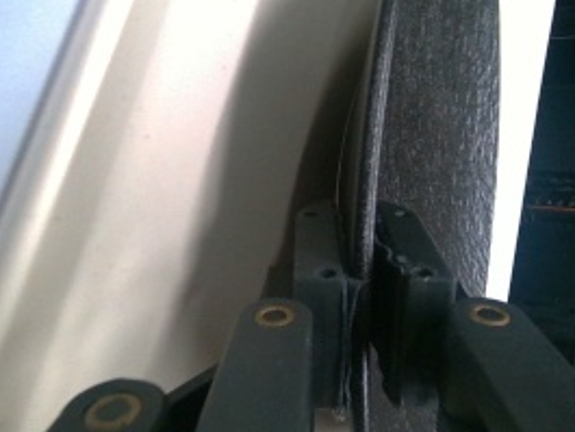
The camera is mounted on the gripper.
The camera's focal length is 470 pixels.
Which is nearest the camera out of the spot at column 152, row 9 and the spot at column 550, row 133?

the spot at column 152, row 9

depth of the spot at column 426, row 324
(Unit: cm) Round it.

approx. 8 centimetres

Give the depth of the spot at column 565, row 142 relative to the camera. (Unit: cm) Round it.

approx. 135 centimetres

So which is further, the spot at column 413, row 265 or the spot at column 289, row 3?

the spot at column 289, row 3

How far is the spot at column 567, row 5 from where the picture was taken (cm)? Round it.

approx. 119 centimetres

Can you estimate how far the spot at column 413, row 265 is from the spot at column 152, row 9 (cm)? Round it.

approx. 7 centimetres

